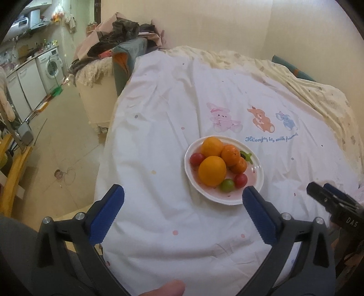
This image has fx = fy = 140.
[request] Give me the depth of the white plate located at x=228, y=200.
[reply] 257 millimeters
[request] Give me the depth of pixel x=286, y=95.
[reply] 678 millimeters
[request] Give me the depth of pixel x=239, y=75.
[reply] 763 millimeters
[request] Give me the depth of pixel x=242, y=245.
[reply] 194 millimeters
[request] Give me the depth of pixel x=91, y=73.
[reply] 570 millimeters
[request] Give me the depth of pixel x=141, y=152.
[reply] 303 millimeters
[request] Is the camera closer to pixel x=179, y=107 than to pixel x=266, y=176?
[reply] no
